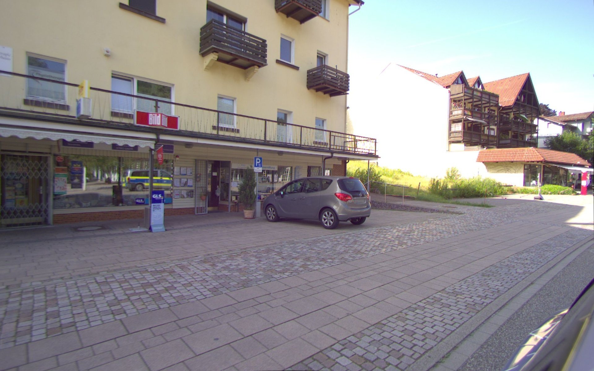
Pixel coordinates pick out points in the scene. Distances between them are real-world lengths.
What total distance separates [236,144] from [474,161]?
36426 mm

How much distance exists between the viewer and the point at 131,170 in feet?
38.7

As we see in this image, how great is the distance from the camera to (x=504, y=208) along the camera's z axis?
1638cm

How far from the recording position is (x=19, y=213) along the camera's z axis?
29.4 feet

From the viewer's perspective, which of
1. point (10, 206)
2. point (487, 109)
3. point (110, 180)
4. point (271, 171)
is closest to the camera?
point (10, 206)

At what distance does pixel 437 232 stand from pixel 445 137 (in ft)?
119

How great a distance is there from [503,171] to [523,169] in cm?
190

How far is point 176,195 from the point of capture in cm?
1214

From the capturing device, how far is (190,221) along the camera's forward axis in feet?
36.3

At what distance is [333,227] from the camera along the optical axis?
29.9ft

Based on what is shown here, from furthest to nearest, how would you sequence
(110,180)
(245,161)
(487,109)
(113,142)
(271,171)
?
1. (487,109)
2. (271,171)
3. (245,161)
4. (110,180)
5. (113,142)

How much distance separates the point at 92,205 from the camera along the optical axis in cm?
1073

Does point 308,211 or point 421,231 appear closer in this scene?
point 421,231

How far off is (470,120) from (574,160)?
39.5 ft

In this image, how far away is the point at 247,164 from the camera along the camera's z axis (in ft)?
47.6

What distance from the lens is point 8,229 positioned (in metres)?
8.82

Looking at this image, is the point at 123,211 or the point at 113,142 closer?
the point at 113,142

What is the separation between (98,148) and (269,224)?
6031 millimetres

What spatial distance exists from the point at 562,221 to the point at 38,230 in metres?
18.2

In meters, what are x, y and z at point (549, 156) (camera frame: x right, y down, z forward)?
(27.45, -2.65, 32.82)

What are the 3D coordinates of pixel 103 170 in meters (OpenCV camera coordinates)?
(-6.67, -0.40, 10.80)

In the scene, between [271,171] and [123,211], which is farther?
[271,171]

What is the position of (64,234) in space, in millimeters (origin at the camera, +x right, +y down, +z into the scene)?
(-6137, 1361, 8240)
